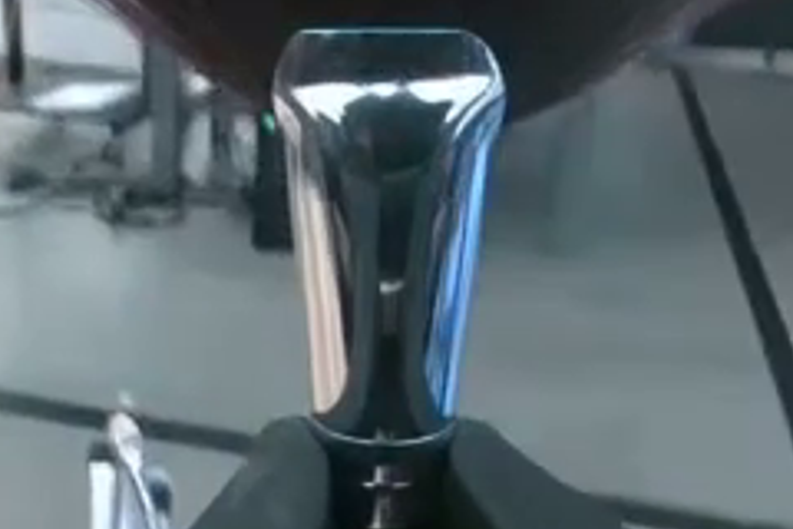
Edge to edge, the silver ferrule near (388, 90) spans 0.6 inches.
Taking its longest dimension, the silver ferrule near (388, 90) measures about 1.4 inches.
